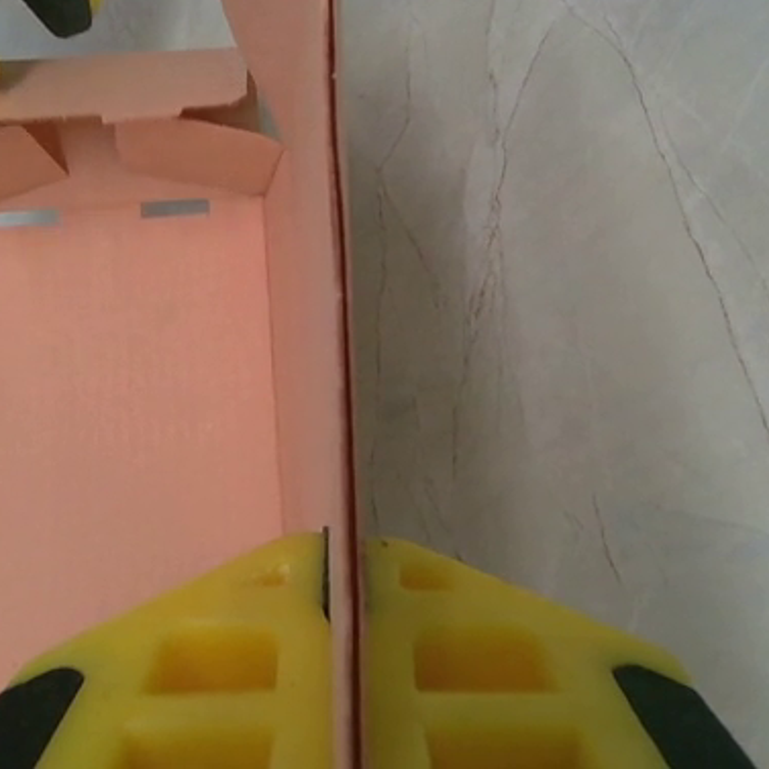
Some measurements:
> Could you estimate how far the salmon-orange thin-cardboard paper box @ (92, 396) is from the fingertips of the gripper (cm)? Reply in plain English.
13.9 cm.
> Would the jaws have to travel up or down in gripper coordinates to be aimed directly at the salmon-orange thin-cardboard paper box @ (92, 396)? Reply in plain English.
The gripper should go down.
